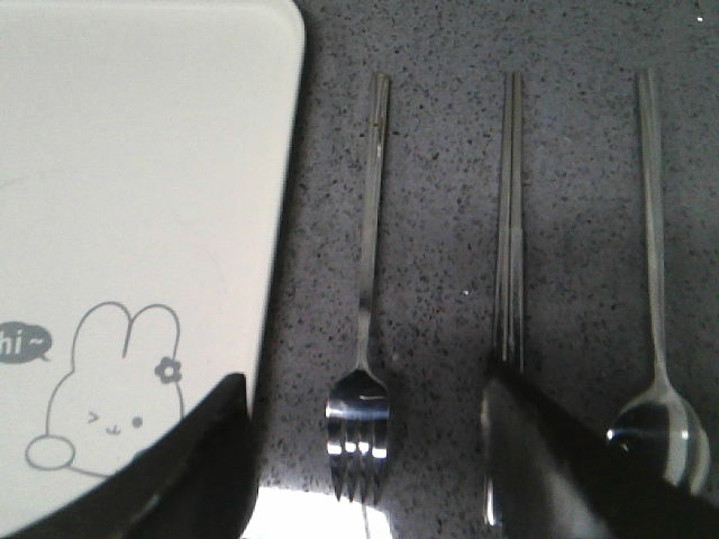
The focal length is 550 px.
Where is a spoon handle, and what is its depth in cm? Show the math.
Position in the image: (647, 79)
Edges: (647, 70), (663, 380)
Size in pixels = sqrt((663 - 647)^2 + (380 - 70)^2) = 310 px
True size: about 13.7 cm
Distance from the camera = focal length * true size / size in pixels = 550 * 13.7 / 310 = 24.3 cm
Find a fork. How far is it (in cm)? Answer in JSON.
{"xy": [357, 403], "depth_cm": 21.2}
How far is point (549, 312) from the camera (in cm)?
22.9
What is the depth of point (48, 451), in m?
0.234
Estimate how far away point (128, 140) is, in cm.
26.8
